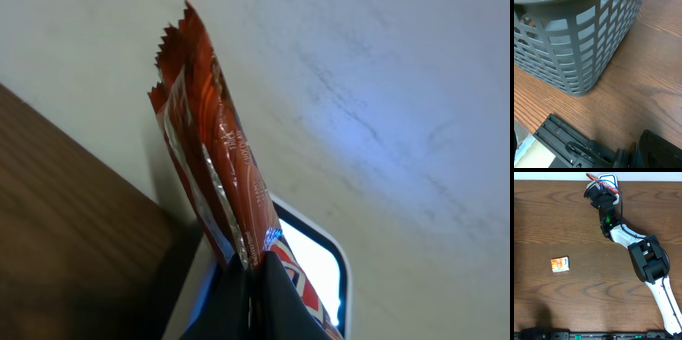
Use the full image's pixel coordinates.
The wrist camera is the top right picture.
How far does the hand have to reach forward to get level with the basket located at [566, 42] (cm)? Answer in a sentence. Along the tool axis, the basket located at [566, 42] sits beyond the tool tip by 12.0 cm.
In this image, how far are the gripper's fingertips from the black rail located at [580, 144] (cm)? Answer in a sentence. Measured from the fingertips, the black rail located at [580, 144] is 22.3 cm away.
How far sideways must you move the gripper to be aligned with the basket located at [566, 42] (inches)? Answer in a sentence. The horizontal offset in the image from the tool tip to the basket located at [566, 42] is 0.5 in left.
